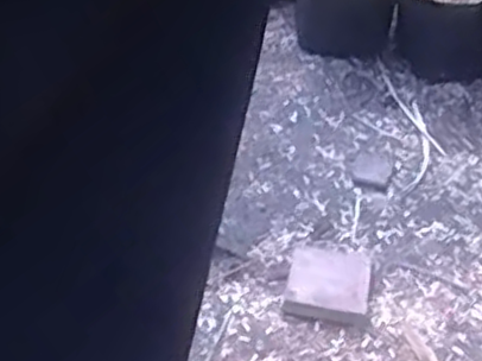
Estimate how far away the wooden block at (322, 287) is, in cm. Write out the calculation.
Opposite edges: (286, 282), (371, 282)
Actual size ~ 6.1 cm
Apparent size = 371 - 286 = 85 px
Focal length ~ 860 px
Distance = focal length * actual size / apparent size = 860 * 6.1 / 85 = 61.7 cm
